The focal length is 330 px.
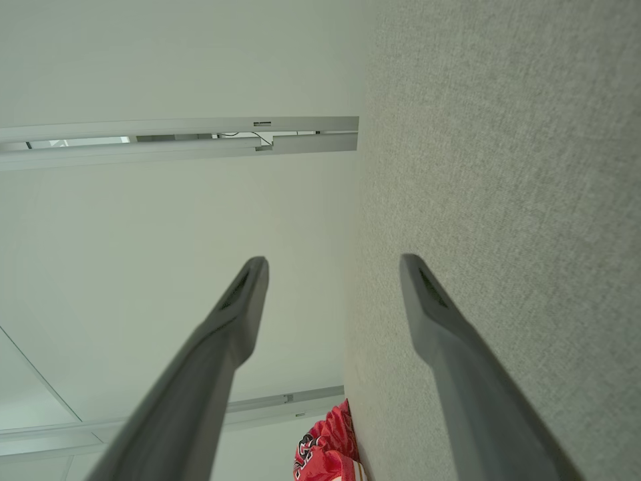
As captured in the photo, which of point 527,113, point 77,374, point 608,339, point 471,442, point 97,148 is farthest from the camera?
point 77,374

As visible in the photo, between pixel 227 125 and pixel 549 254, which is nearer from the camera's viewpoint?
pixel 549 254

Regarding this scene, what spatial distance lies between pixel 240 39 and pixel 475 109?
0.564m

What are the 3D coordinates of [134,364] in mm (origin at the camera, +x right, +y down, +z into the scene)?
(-597, 399, 1053)

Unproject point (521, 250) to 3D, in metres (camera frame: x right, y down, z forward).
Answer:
(0.088, 0.005, 0.143)

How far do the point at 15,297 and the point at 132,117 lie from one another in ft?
2.022

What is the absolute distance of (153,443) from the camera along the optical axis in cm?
5.6

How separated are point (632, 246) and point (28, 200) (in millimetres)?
956

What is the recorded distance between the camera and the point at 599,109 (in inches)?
4.08

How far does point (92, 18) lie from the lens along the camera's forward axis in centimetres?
53.8

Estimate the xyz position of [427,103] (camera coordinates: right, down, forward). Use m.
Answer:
(0.068, -0.087, 0.208)

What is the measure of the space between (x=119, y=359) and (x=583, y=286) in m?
1.224

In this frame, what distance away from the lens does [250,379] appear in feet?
3.868

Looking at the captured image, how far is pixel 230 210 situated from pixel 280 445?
2.715 ft

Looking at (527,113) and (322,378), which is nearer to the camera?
(527,113)

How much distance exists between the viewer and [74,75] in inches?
23.00

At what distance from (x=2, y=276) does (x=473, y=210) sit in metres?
1.081

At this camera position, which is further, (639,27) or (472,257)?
(472,257)

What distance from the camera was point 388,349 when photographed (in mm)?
324

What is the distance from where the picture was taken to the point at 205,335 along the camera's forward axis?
0.258ft

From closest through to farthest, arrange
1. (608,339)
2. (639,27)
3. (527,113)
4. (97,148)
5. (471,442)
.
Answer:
(471,442) → (639,27) → (608,339) → (527,113) → (97,148)

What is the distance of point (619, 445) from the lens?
111mm

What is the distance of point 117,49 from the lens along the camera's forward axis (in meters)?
0.570
